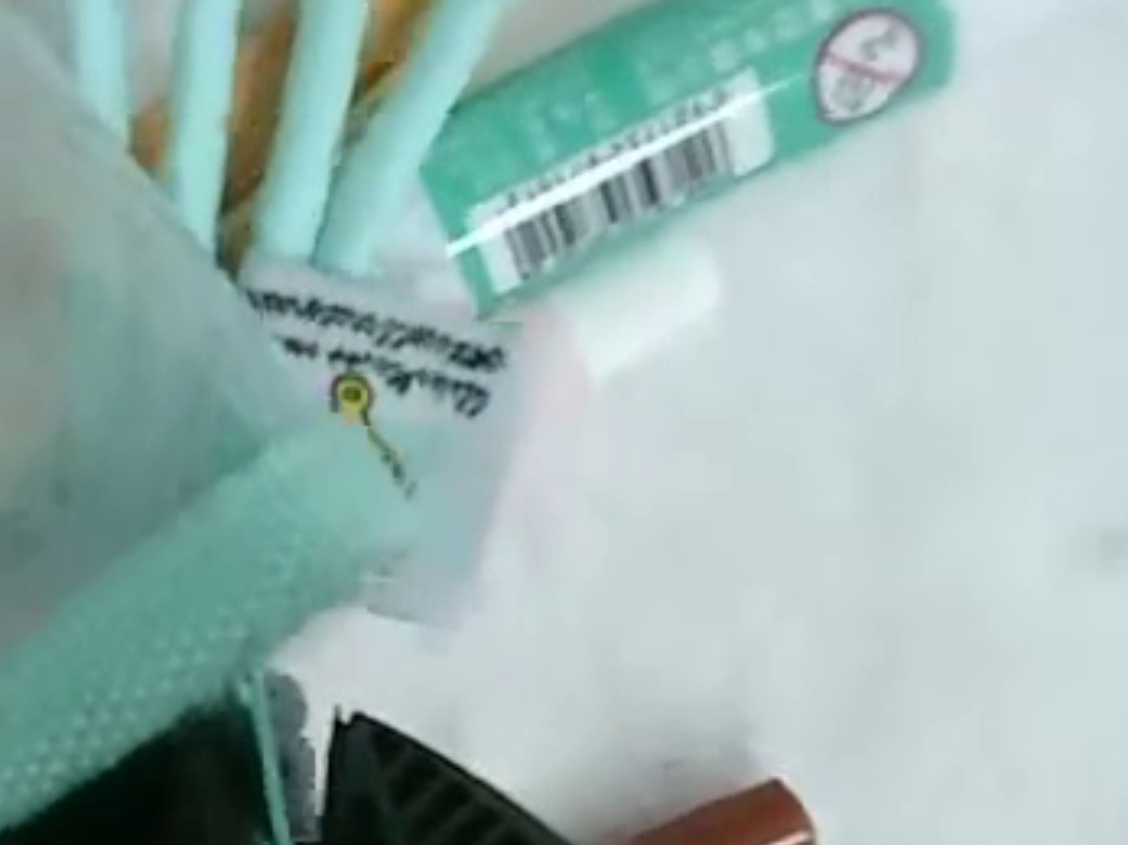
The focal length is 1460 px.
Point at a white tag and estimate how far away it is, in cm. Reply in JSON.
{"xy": [401, 388], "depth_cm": 15.2}
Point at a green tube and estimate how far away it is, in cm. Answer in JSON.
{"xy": [703, 89], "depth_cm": 15.1}
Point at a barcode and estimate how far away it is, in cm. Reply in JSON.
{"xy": [612, 190], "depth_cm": 15.3}
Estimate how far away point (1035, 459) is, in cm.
17.0
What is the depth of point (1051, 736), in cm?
17.3
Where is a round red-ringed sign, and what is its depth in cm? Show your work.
Location: (869, 56)
Edges: (819, 109), (909, 20)
Apparent size = sqrt((909 - 819)^2 + (109 - 20)^2) = 127 px
Actual size ≈ 1.3 cm
Distance = focal length * actual size / apparent size = 1460 * 1.3 / 127 = 14.9 cm
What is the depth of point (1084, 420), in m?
0.169
